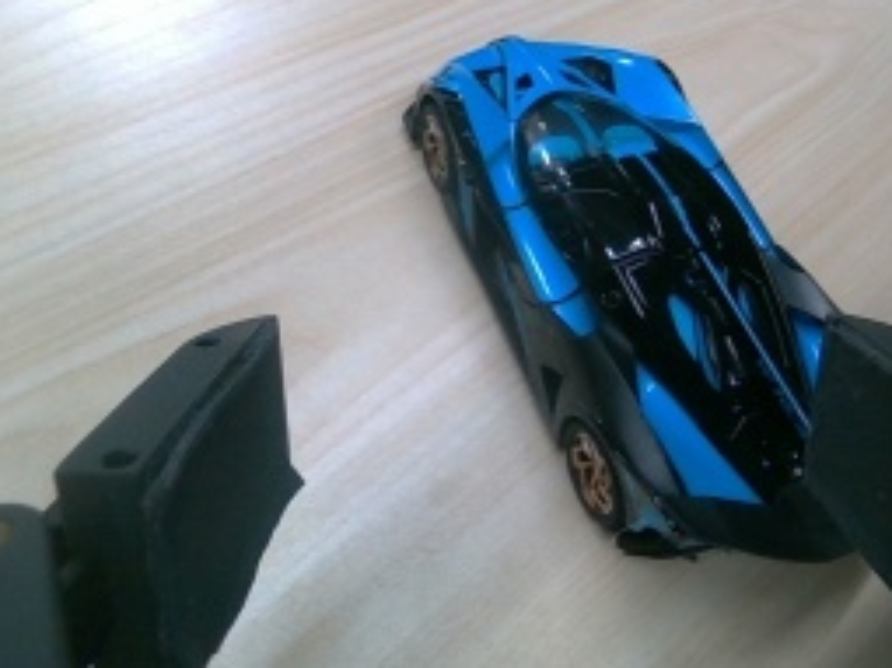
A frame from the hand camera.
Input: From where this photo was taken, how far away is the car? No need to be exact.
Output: Around 6 in
